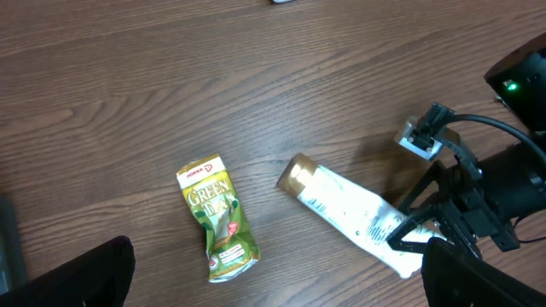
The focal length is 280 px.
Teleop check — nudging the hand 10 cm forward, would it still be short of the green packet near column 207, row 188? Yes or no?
yes
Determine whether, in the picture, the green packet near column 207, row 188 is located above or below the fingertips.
above
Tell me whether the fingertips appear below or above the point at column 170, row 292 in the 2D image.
above
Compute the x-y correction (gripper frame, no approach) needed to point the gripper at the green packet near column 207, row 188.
left: 7.2 cm, then down: 9.4 cm
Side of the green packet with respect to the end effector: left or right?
left
